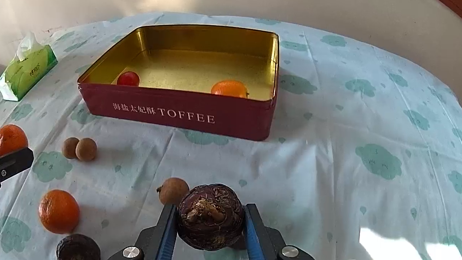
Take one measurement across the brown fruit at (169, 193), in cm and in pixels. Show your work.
Actual size ≈ 2.5 cm
Edge pixels: (161, 202), (183, 180)
Size in pixels = √((183 − 161)² + (202 − 180)²) = 31 px
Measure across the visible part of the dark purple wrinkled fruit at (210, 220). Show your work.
Actual size ≈ 3.5 cm
Edge pixels: (210, 184), (210, 250)
Size in pixels = 250 − 184 = 66 px
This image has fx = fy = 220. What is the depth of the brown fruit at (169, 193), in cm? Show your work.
Distance from the camera = focal length × actual size ÷ size in pixels = 220 × 2.5 ÷ 31 = 17.7 cm
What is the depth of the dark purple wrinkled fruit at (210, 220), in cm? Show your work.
Distance from the camera = focal length × actual size ÷ size in pixels = 220 × 3.5 ÷ 66 = 11.7 cm
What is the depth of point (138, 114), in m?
0.239
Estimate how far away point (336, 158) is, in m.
0.202
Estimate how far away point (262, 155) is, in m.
0.213
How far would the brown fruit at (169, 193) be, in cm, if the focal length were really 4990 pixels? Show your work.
Distance from the camera = focal length × actual size ÷ size in pixels = 4990 × 2.5 ÷ 31 = 402.4 cm
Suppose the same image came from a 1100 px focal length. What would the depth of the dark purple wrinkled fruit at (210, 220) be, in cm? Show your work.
Distance from the camera = focal length × actual size ÷ size in pixels = 1100 × 3.5 ÷ 66 = 58.3 cm
